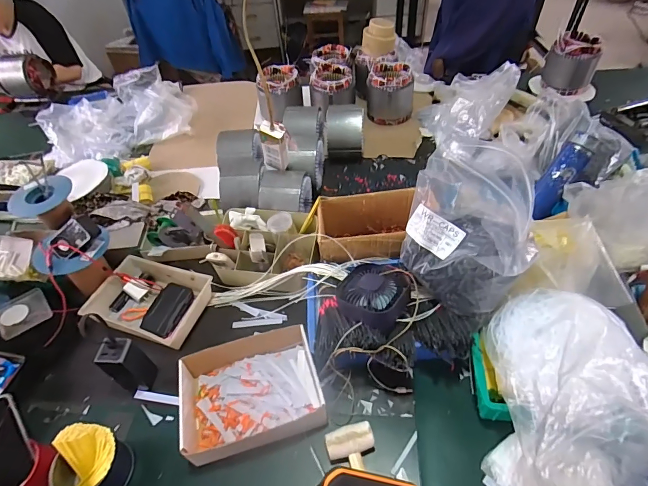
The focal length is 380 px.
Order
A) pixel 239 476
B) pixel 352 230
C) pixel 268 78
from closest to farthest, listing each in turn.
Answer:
pixel 239 476 → pixel 352 230 → pixel 268 78

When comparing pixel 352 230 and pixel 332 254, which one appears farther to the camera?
pixel 352 230

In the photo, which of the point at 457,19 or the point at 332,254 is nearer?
the point at 332,254

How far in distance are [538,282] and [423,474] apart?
40.6cm

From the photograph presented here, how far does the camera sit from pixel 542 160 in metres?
1.060

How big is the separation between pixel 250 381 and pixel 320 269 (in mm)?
261

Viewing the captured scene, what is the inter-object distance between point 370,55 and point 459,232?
0.937 metres

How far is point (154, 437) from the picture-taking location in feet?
2.289

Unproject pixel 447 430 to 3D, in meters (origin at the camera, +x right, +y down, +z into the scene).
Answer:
(0.217, 0.330, 0.665)

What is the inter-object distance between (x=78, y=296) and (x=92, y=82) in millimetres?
1460

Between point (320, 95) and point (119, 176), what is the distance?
27.52 inches

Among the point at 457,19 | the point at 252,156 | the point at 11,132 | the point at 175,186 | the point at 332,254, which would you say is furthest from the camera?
the point at 457,19

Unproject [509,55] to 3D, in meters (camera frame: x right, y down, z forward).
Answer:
(1.069, -1.086, 2.182)

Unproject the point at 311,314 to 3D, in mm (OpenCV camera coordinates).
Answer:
(-25, 143, 761)

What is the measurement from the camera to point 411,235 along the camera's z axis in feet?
2.228

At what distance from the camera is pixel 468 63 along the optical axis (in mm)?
2187

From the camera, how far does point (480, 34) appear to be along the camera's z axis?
2.128 m

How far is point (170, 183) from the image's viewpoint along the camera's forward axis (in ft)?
4.008

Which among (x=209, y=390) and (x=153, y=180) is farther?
(x=153, y=180)

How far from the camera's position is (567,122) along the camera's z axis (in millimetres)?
1034

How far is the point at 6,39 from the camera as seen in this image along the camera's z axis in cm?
159.6

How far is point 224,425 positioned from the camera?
0.679 m

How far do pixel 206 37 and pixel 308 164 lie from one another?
2020 millimetres
